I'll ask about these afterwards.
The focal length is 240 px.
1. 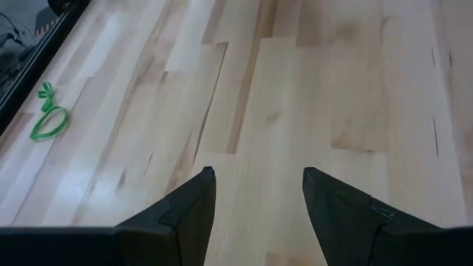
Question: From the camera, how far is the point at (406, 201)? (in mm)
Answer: I'd estimate 176 millimetres.

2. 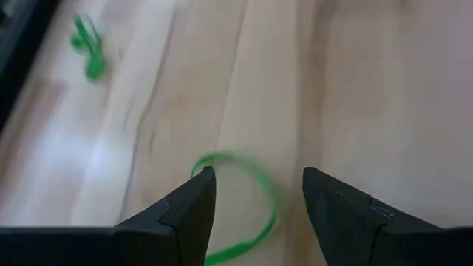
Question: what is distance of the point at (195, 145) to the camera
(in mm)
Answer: It's about 140 millimetres away.

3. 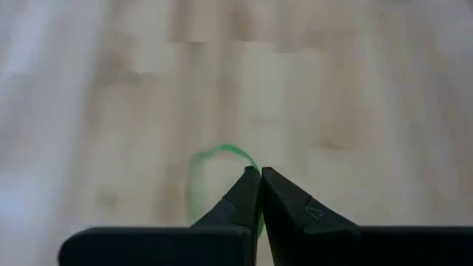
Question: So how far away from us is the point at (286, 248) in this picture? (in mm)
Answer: Approximately 70 millimetres.

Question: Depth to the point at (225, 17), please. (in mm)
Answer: Maybe 315 millimetres.

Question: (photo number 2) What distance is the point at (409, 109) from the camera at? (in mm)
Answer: Close to 114 millimetres.

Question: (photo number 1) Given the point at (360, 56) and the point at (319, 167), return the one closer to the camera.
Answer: The point at (319, 167) is closest.

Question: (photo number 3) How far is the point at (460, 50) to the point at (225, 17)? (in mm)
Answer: Approximately 281 millimetres.

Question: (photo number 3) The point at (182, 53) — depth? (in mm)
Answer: 299 millimetres or so.

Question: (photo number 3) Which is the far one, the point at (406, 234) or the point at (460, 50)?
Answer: It would be the point at (460, 50).

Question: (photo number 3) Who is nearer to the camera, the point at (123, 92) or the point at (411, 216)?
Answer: The point at (411, 216) is the nearer one.

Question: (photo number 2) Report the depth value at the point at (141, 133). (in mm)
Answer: 154 millimetres.

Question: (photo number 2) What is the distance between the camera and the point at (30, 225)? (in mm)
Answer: About 161 millimetres from the camera.

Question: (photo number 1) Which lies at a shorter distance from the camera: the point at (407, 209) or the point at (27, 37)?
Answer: Looks like the point at (407, 209).

